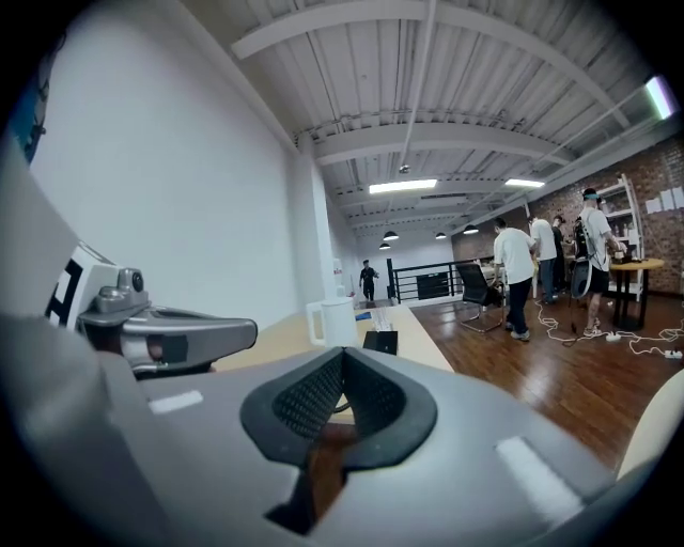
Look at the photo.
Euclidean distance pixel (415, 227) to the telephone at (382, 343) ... 5.026 m
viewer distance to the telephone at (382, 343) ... 0.505 m
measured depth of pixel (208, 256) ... 0.657 m
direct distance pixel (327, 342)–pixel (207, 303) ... 0.601 m
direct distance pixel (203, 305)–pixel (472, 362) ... 2.194 m
